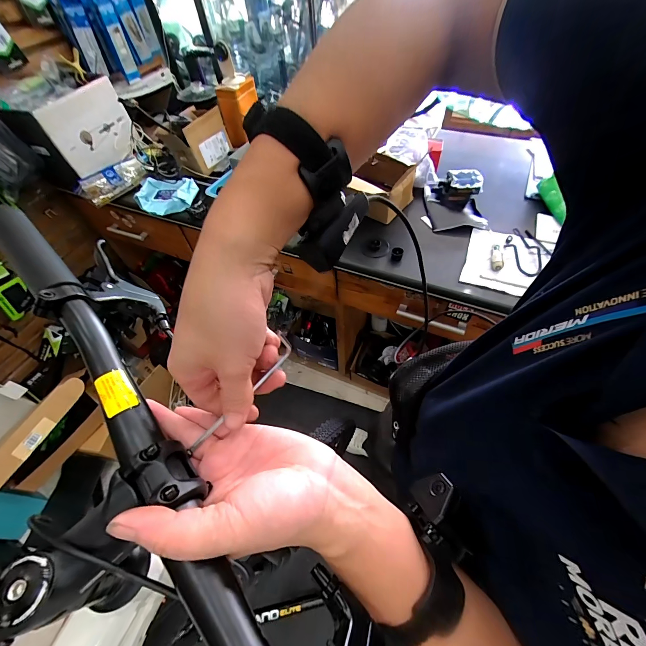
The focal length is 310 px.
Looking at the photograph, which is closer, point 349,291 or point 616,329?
point 616,329

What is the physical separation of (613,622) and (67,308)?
393 mm

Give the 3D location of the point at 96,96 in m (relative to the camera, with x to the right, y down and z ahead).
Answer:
(-0.748, -0.749, 1.013)

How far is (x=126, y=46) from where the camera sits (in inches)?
45.47

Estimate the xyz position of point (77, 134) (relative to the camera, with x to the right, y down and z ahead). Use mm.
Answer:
(-810, -622, 1012)

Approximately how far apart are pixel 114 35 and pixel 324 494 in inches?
65.39

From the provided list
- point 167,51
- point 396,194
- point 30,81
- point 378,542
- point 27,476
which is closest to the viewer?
point 378,542

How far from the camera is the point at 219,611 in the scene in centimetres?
15.7

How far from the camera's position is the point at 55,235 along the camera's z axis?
129.9cm

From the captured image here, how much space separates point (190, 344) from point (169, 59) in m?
1.84

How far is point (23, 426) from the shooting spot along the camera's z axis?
1.07 meters

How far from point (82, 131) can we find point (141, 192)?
0.34m

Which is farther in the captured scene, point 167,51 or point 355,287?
point 167,51

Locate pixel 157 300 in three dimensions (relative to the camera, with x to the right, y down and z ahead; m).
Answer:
(-0.164, -0.022, 0.304)

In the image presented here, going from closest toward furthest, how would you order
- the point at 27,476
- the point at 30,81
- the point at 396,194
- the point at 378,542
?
the point at 378,542 < the point at 396,194 < the point at 30,81 < the point at 27,476

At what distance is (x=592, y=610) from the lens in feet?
0.56

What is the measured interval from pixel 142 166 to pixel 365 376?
46.65 inches

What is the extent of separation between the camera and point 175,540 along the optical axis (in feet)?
0.52

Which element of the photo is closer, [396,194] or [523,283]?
[523,283]

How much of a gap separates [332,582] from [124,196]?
1227 mm

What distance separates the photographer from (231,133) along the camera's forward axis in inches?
40.05

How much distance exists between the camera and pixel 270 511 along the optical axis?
17.1cm

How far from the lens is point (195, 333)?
0.18m
